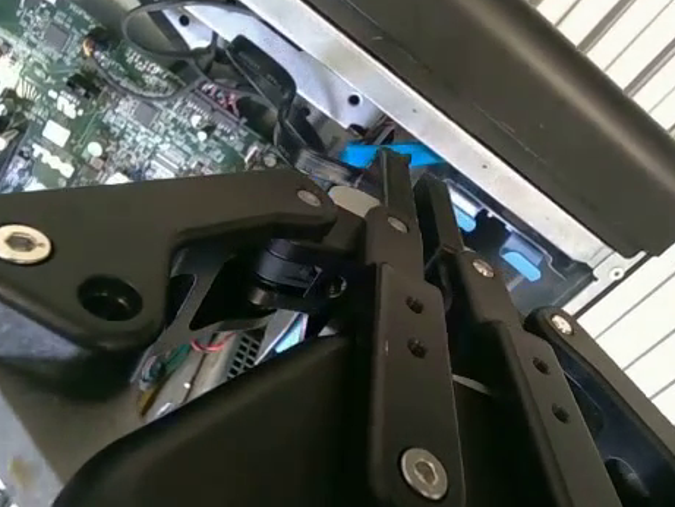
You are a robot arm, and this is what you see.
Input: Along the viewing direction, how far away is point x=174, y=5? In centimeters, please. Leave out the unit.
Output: 22.7
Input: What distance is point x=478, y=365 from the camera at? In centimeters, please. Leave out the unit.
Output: 10.3
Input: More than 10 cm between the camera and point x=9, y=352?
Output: no
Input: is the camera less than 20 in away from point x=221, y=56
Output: yes
